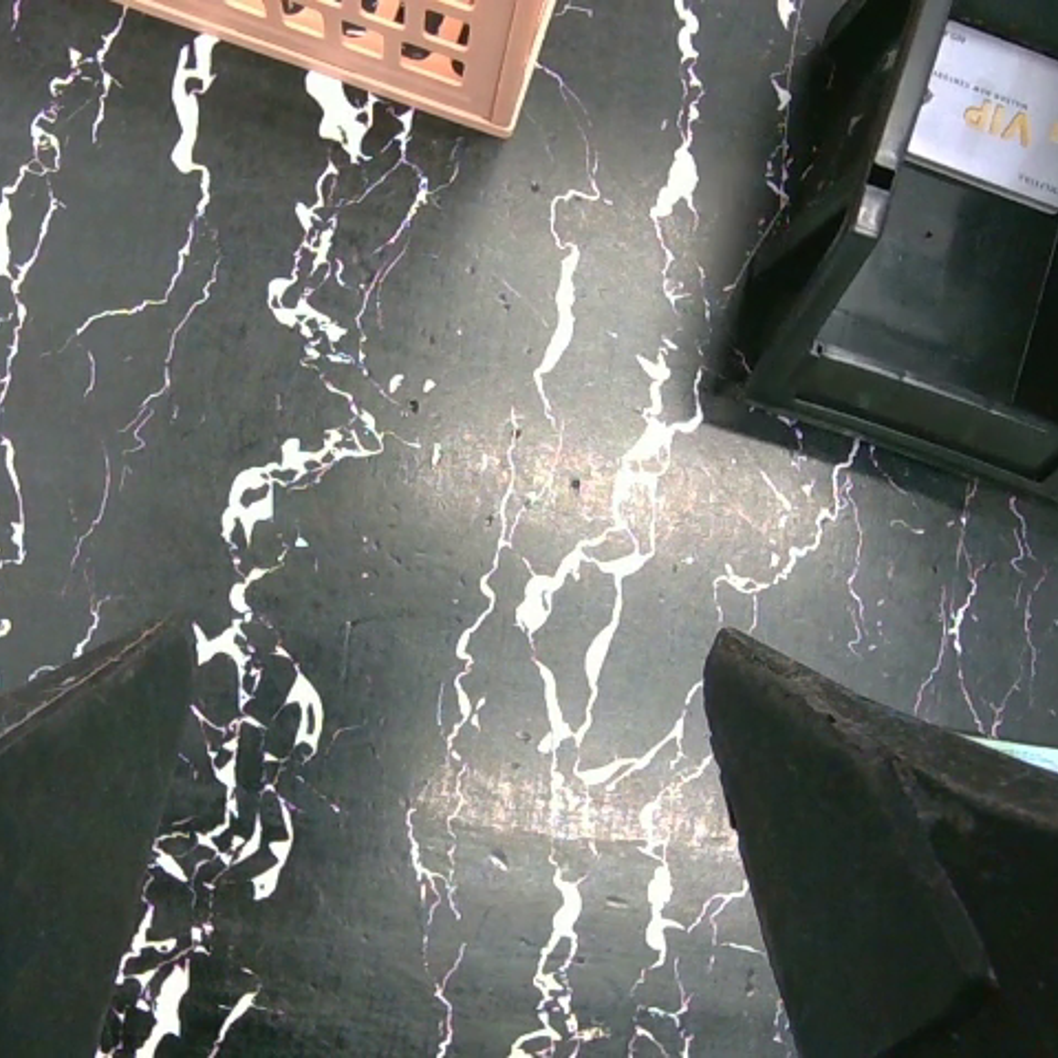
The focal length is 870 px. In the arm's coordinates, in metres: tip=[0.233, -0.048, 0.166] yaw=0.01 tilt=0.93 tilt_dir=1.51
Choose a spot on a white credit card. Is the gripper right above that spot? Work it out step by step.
White credit card: at (1008, 115)
Going straight down, the gripper lands at: (415, 612)
Gap right in the picture: about 0.220 m
Gap up in the picture: about 0.184 m
Picture right, in the arm's axes = (cos(yaw), sin(yaw)) = (cos(0.01), sin(0.01)) = (1.000, 0.010)
Picture up, in the arm's axes = (-sin(yaw), cos(yaw)) = (-0.010, 1.000)
Move = gap right * picture right + gap up * picture up = 0.220 * (1.000, 0.010) + 0.184 * (-0.010, 1.000) = (0.218, 0.186) m
Goal = tip + move = (0.233, -0.048) + (0.218, 0.186) = (0.451, 0.138) m
Length of the move = sqrt(0.218^2 + 0.186^2) = 0.287 m
Lined up (within 0.02 m)? 0.287 >= 0.02, so no
